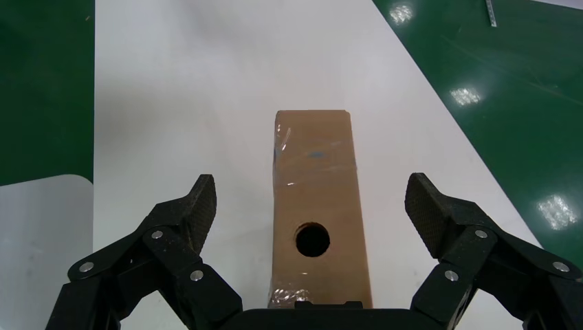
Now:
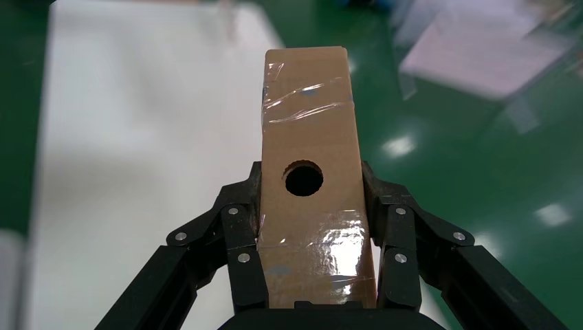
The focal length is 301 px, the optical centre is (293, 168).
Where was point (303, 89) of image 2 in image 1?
moved
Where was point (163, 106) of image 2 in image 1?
[221, 25]
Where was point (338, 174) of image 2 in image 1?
moved
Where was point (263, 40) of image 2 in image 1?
out of view
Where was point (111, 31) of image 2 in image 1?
out of view
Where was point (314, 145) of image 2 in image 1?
moved
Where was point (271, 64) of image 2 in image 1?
moved
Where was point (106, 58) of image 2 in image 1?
out of view
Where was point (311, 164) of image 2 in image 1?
moved
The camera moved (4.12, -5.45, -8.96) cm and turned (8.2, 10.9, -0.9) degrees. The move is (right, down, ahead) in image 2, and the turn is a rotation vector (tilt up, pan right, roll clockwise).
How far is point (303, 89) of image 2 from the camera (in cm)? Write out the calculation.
Same point in image 1: it moved, so can't triangulate
Depth by eye ≈ 17.2 cm
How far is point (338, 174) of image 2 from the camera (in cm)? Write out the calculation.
Same point in image 1: it moved, so can't triangulate
Depth by eye ≈ 15.0 cm
